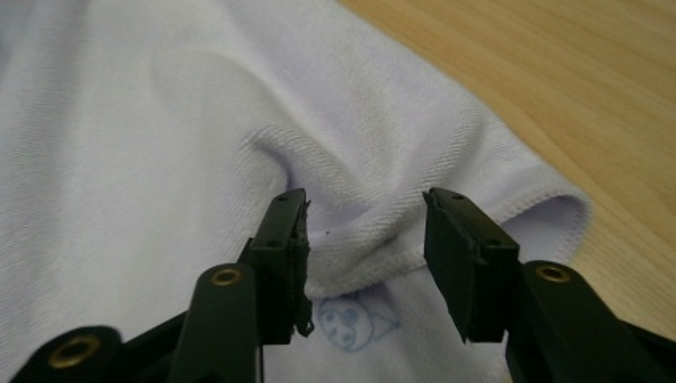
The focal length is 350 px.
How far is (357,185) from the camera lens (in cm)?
13.6

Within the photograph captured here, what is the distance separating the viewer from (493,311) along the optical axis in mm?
71

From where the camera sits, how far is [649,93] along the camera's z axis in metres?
0.16

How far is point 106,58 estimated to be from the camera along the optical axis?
0.628ft

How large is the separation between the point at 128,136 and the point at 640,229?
0.23 m

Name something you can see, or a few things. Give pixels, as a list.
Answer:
- cloth (359, 232)

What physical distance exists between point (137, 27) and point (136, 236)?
132 millimetres

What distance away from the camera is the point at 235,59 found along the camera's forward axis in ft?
0.61

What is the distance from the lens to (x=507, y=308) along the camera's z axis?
7.1 centimetres

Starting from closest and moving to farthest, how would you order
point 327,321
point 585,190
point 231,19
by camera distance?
point 327,321
point 585,190
point 231,19

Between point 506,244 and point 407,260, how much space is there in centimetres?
4.5

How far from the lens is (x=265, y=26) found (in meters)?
0.19

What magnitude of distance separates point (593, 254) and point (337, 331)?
10.3 cm

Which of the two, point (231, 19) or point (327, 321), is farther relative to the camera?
point (231, 19)

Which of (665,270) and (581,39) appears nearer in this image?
(665,270)

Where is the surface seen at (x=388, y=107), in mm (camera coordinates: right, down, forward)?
(24, -40, 164)

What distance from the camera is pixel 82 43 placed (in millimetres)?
193

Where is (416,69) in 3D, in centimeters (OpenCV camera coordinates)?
(3.9, -5.9, 16.8)
